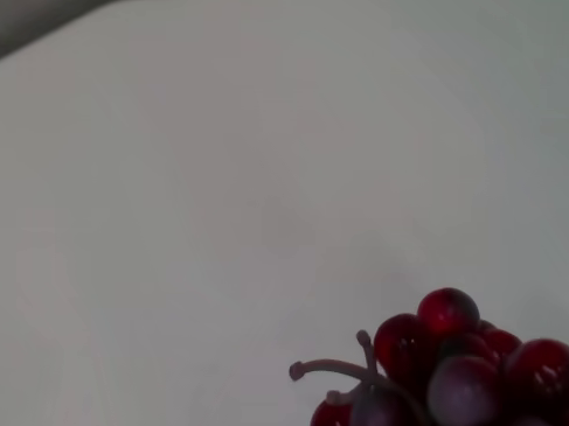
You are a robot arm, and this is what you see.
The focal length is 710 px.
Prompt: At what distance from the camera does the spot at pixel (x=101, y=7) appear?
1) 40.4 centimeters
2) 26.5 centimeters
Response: 1

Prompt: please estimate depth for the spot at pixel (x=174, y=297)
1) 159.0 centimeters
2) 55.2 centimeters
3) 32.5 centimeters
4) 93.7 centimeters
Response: 3

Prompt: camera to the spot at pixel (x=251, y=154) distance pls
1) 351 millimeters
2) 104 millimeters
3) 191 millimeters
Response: 1

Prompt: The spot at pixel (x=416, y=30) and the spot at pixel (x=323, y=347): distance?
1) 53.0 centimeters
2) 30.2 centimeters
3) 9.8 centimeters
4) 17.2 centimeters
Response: 4

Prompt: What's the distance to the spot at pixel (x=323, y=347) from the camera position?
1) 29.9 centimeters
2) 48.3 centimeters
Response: 1

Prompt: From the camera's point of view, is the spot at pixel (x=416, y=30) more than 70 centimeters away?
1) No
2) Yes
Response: 1

